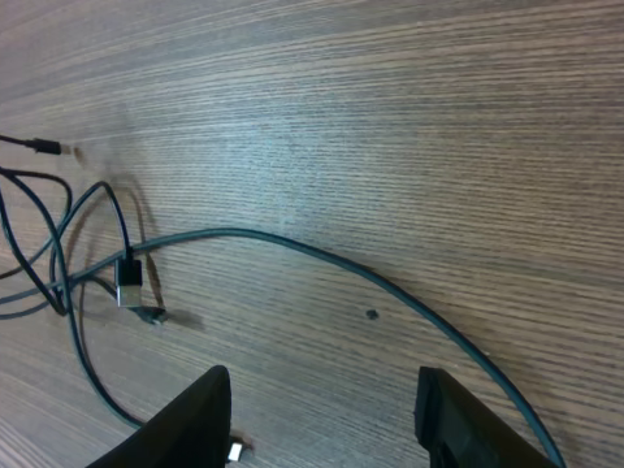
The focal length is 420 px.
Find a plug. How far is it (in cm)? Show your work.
Location: (128, 265)
Edge pixels: (127, 259), (130, 307)
Size in the image = sqrt((130 - 127)^2 + (307 - 259)^2) = 48 px
Actual size ≈ 2.9 cm
Depth = focal length * actual size / size in the image = 420 * 2.9 / 48 = 25.4 cm
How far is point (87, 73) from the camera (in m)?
0.306
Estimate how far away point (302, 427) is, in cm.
19.4
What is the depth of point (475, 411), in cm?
7.1
